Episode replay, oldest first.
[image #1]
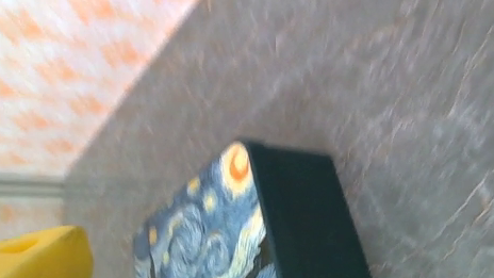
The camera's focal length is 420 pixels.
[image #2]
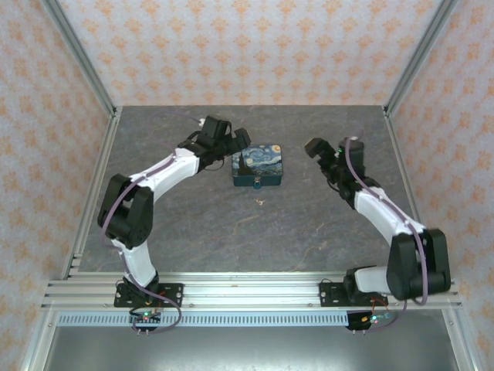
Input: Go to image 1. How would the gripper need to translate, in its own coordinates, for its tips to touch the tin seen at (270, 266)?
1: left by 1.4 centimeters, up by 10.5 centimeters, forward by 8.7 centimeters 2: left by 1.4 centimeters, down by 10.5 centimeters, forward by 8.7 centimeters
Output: 2: left by 1.4 centimeters, down by 10.5 centimeters, forward by 8.7 centimeters
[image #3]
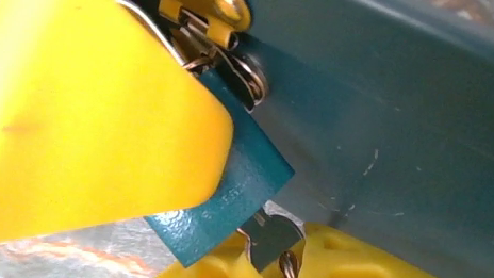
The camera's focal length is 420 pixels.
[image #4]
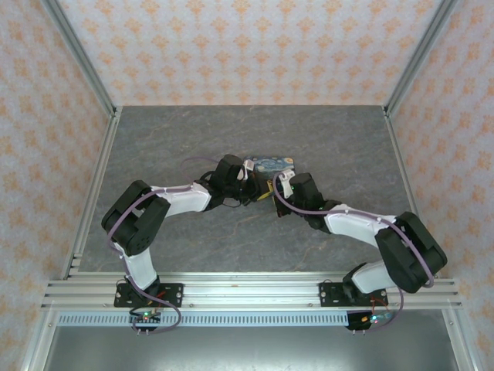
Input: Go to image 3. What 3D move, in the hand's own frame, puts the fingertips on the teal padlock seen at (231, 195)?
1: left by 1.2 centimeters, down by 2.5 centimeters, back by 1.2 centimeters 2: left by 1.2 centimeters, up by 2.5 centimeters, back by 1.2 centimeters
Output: 2: left by 1.2 centimeters, up by 2.5 centimeters, back by 1.2 centimeters
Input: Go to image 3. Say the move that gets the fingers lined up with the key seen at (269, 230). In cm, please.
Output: Left by 0.6 centimeters, up by 0.9 centimeters.
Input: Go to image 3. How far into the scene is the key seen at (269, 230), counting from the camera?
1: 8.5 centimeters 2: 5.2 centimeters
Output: 1: 8.5 centimeters
